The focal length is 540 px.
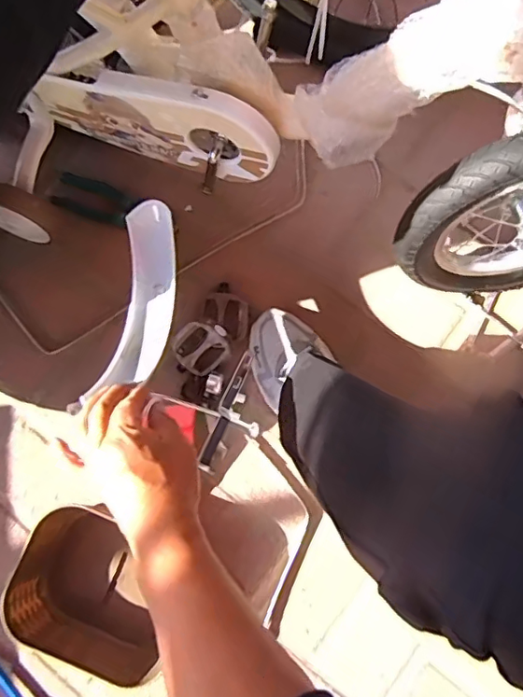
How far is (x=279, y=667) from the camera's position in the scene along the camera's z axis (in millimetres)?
375

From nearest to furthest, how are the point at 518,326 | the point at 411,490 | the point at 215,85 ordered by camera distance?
the point at 411,490 → the point at 215,85 → the point at 518,326

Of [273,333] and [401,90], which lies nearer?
[401,90]

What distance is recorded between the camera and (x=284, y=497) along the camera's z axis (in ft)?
2.381

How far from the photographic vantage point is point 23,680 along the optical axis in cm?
69.3

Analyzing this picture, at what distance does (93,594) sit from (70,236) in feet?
1.624

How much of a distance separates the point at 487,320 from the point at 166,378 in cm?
44.8

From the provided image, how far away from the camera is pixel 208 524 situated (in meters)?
0.717

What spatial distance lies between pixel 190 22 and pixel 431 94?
234mm

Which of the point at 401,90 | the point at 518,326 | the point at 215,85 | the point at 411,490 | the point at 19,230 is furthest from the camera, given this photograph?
the point at 518,326

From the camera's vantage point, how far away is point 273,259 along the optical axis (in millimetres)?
761

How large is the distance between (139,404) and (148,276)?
7.78 inches

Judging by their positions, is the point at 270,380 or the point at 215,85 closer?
the point at 215,85

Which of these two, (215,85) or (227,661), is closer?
(227,661)

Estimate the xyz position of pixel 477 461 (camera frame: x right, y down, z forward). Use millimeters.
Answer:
(137, 71, 344)

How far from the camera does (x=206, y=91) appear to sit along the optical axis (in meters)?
0.532

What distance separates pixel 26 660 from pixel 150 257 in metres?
0.522

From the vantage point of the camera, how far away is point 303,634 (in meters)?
0.701

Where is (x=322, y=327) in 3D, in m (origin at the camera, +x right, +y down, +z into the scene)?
(0.086, -0.030, 0.756)

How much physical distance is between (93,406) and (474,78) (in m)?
0.416

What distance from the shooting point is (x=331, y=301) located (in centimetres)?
75.7

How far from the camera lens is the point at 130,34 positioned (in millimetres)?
503

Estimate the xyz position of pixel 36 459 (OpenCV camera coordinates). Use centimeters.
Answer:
(-29.5, 14.5, 72.5)
